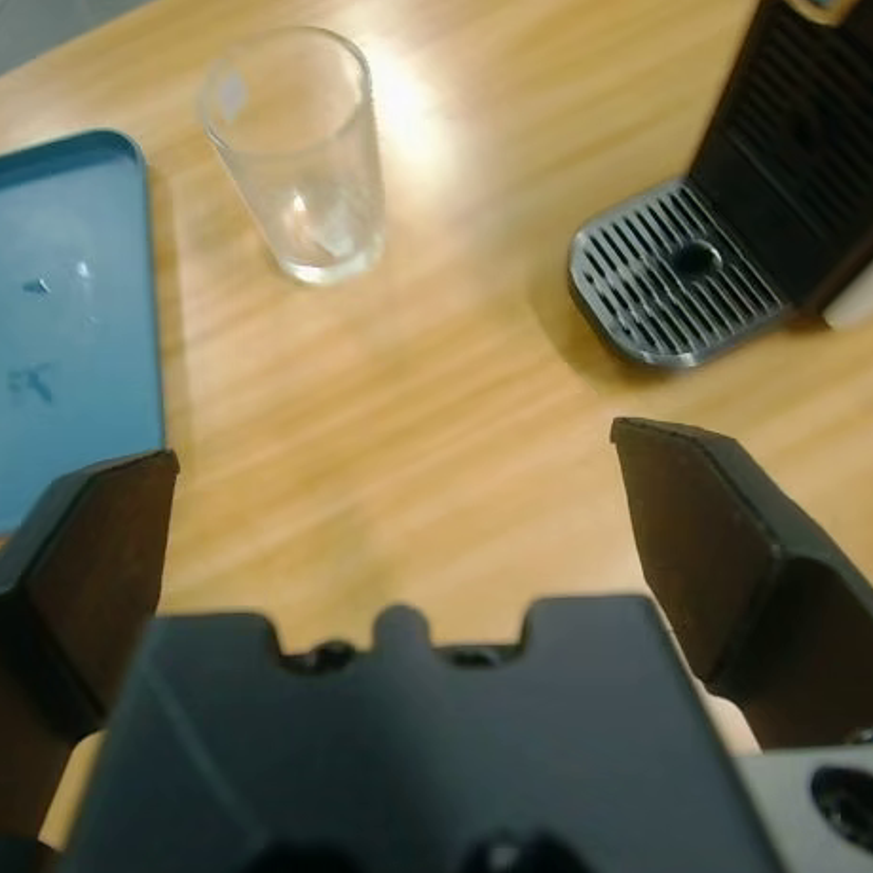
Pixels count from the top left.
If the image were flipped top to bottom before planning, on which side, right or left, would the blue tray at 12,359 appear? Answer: left
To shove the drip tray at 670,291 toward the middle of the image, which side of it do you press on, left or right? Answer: right
